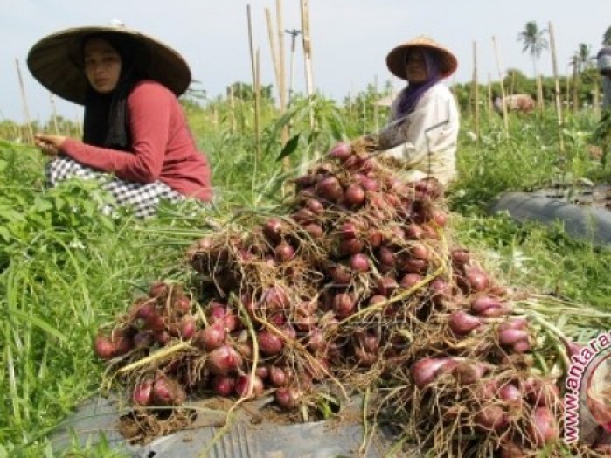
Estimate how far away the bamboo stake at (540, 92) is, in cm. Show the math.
Opposite edges: (539, 73), (542, 112)
True size ≈ 38.2 cm
Apparent size = √((542 - 539)² + (112 - 73)²) = 39 px
Focal length ≈ 700 px
Depth = focal length · true size / apparent size = 700 · 38.2 / 39 = 685.6 cm
